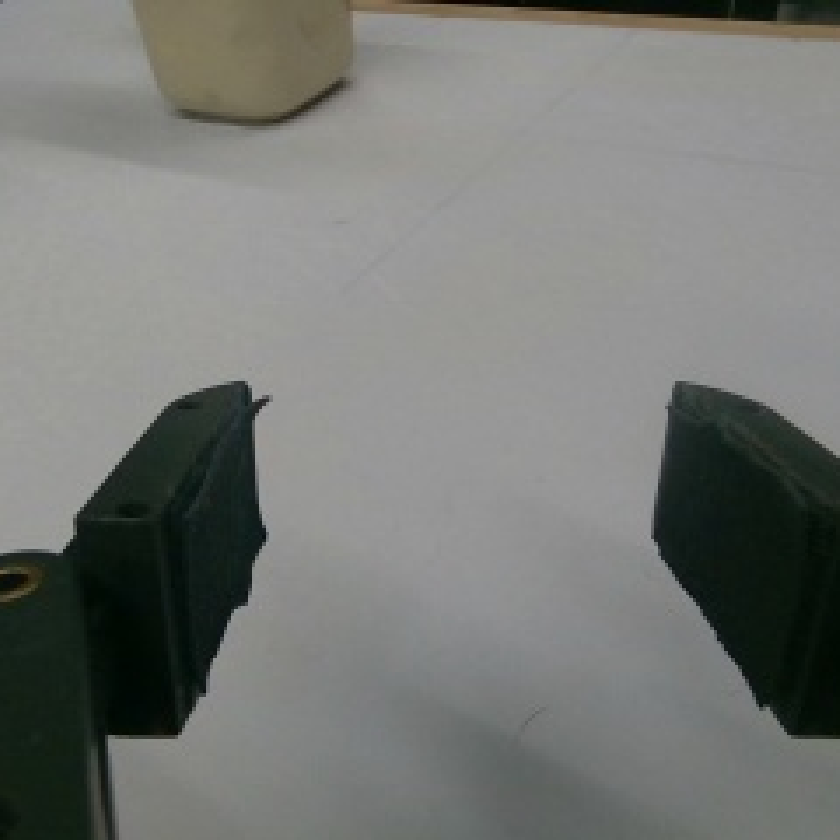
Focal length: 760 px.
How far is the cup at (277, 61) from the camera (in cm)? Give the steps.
Real size ≈ 9.4 cm
Edge pixels: (148, 61), (351, 61)
Apparent size = 351 - 148 = 203 px
Depth = focal length * real size / apparent size = 760 * 9.4 / 203 = 35.2 cm
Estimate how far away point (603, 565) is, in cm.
15.4
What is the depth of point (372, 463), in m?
0.181
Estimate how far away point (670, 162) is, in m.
0.283
